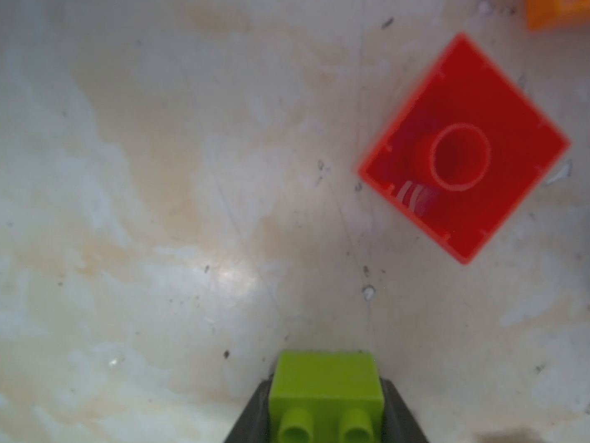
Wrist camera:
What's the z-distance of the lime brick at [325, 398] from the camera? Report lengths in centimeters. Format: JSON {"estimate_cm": 6.8}
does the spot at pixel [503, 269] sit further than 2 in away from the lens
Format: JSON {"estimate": true}
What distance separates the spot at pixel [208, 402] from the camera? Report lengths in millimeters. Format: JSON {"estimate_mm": 103}
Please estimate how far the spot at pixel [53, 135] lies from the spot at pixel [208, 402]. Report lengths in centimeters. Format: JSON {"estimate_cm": 9.3}
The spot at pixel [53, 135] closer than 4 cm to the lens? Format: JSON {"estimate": false}
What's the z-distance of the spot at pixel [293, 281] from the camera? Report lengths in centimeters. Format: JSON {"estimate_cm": 9.0}
